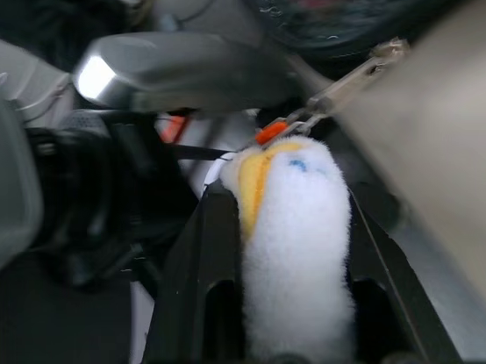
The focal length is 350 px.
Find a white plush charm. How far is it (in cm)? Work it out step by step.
Position in the image: (289, 188)
Endpoints: (242, 261), (348, 244)
Size in the image = √((348 − 242)² + (261 − 244)²) = 107 px
Actual size ≈ 2.0 cm
Depth = focal length × actual size / size in the image = 350 × 2.0 / 107 = 6.5 cm
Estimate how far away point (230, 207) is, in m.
0.073
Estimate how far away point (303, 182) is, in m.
0.068
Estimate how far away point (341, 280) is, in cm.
6.1
